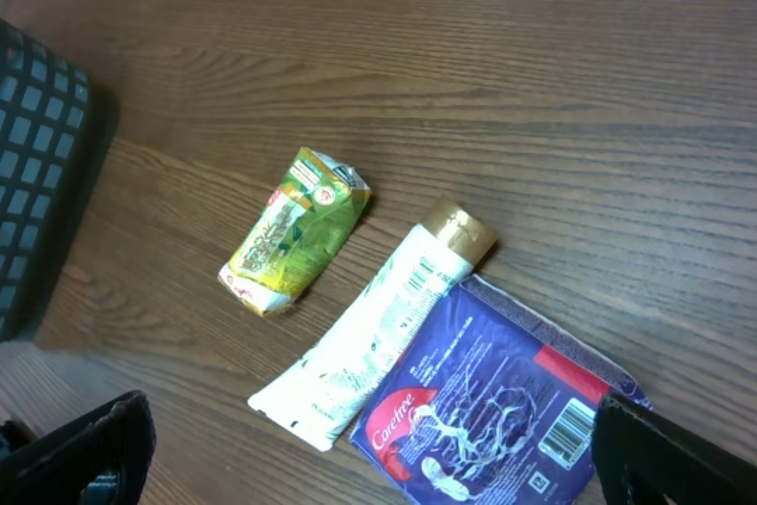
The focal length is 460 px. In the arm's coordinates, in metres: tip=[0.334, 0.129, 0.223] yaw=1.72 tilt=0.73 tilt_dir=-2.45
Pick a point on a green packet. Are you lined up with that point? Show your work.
Green packet: pixel (297, 236)
Spot straight below the gripper: (504, 365)
Gap right in the image ≈ -0.158 m
Gap up in the image ≈ 0.092 m
Image right, in the arm's axes = (cos(yaw), sin(yaw)) = (cos(1.72), sin(1.72)) = (-0.149, 0.989)
Image up, in the arm's axes = (-sin(yaw), cos(yaw)) = (-0.989, -0.149)
Move = gap right × image right + gap up × image up = -0.158 × (-0.149, 0.989) + 0.092 × (-0.989, -0.149) = (-0.067, -0.170) m
Goal = tip + move = (0.334, 0.129) + (-0.067, -0.170) = (0.267, -0.041) m
Length of the move = √((-0.067)² + (-0.170)²) = 0.183 m
Lined up (within 0.02 m)? 0.183 ≥ 0.02, so no
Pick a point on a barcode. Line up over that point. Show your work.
Barcode: pixel (565, 441)
Spot straight below the gripper: (504, 365)
Gap right in the image ≈ 0.029 m
Gap up in the image ≈ -0.037 m
Image right, in the arm's axes = (cos(yaw), sin(yaw)) = (cos(1.72), sin(1.72)) = (-0.149, 0.989)
Image up, in the arm's axes = (-sin(yaw), cos(yaw)) = (-0.989, -0.149)
Move = gap right × image right + gap up × image up = 0.029 × (-0.149, 0.989) + (-0.037) × (-0.989, -0.149) = (0.032, 0.034) m
Goal = tip + move = (0.334, 0.129) + (0.032, 0.034) = (0.366, 0.163) m
Length of the move = √(0.032² + 0.034²) = 0.047 m
Lined up already (within 0.02 m)? 0.047 ≥ 0.02, so no
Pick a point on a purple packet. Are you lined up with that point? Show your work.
Purple packet: pixel (473, 429)
Spot straight below the gripper: (504, 365)
Gap right in the image ≈ -0.018 m
Gap up in the image ≈ -0.035 m
Image right, in the arm's axes = (cos(yaw), sin(yaw)) = (cos(1.72), sin(1.72)) = (-0.149, 0.989)
Image up, in the arm's axes = (-sin(yaw), cos(yaw)) = (-0.989, -0.149)
Move = gap right × image right + gap up × image up = -0.018 × (-0.149, 0.989) + (-0.035) × (-0.989, -0.149) = (0.037, -0.013) m
Goal = tip + move = (0.334, 0.129) + (0.037, -0.013) = (0.371, 0.116) m
Length of the move = √(0.037² + (-0.013)²) = 0.039 m
Lined up (within 0.02 m)? 0.039 ≥ 0.02, so no
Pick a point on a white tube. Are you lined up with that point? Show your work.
White tube: pixel (313, 399)
Spot straight below the gripper: (504, 365)
Gap right in the image ≈ -0.135 m
Gap up in the image ≈ -0.028 m
Image right, in the arm's axes = (cos(yaw), sin(yaw)) = (cos(1.72), sin(1.72)) = (-0.149, 0.989)
Image up, in the arm's axes = (-sin(yaw), cos(yaw)) = (-0.989, -0.149)
Move = gap right × image right + gap up × image up = -0.135 × (-0.149, 0.989) + (-0.028) × (-0.989, -0.149) = (0.048, -0.129) m
Goal = tip + move = (0.334, 0.129) + (0.048, -0.129) = (0.382, 0.000) m
Length of the move = √(0.048² + (-0.129)²) = 0.138 m
Lined up (within 0.02 m)? 0.138 ≥ 0.02, so no
